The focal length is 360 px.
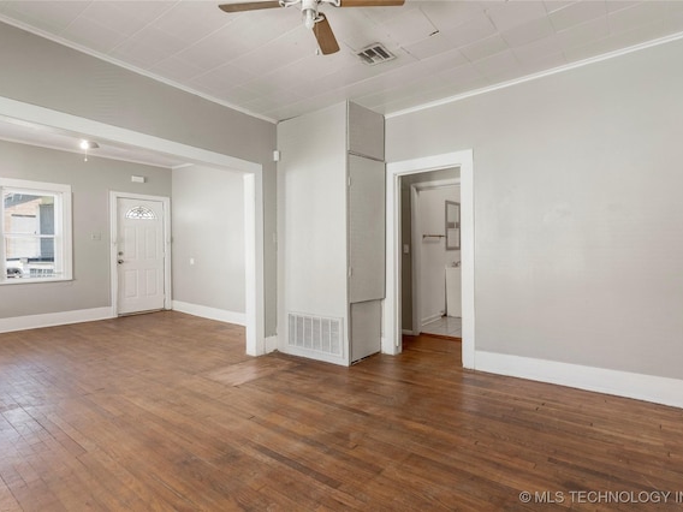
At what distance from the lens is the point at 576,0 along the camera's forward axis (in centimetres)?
235

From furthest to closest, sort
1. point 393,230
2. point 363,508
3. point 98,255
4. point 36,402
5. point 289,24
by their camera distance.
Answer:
point 98,255, point 393,230, point 36,402, point 289,24, point 363,508

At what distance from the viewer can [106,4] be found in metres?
2.51

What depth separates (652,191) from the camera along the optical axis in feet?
9.30

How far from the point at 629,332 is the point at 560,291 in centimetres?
60

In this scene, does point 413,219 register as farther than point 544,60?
Yes

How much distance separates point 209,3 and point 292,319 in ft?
10.7

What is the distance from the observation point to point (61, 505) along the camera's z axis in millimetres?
1866

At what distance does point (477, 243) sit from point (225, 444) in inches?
115

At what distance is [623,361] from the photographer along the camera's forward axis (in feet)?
9.69

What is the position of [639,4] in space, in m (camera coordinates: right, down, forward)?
(2.03, -1.72, 2.36)

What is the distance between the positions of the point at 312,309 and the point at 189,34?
2916 mm

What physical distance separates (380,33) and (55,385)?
170 inches

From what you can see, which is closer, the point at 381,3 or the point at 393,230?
the point at 381,3

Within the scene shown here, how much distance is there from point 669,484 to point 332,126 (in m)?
4.00

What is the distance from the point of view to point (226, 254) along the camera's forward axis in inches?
260

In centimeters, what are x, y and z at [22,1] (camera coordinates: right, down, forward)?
(-215, -172, 250)

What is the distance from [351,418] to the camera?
107 inches

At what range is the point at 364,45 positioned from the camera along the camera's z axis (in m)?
2.92

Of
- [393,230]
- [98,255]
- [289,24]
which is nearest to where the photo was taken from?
[289,24]

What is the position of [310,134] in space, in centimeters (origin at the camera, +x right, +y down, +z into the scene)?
(-36, -147, 432)

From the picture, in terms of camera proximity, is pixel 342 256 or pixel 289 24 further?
pixel 342 256

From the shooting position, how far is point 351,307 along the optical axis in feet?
13.4
